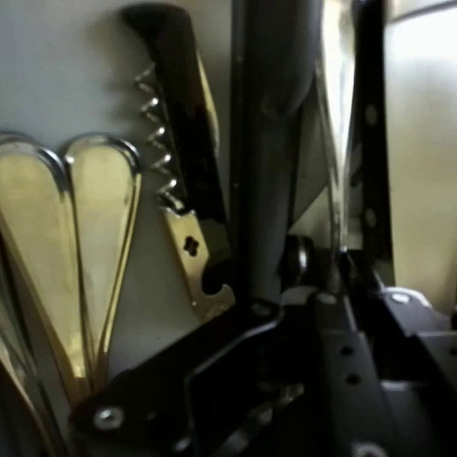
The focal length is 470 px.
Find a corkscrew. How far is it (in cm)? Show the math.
Location: (178, 110)
Edges: (150, 166), (215, 154)
Size in the image = sqrt((215 - 150)^2 + (166 - 154)^2) = 66 px
Real size: about 2.2 cm
Distance = focal length * real size / size in the image = 470 * 2.2 / 66 = 15.7 cm
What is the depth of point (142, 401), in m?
0.088
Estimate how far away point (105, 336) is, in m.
0.181
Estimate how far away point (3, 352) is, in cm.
16.2
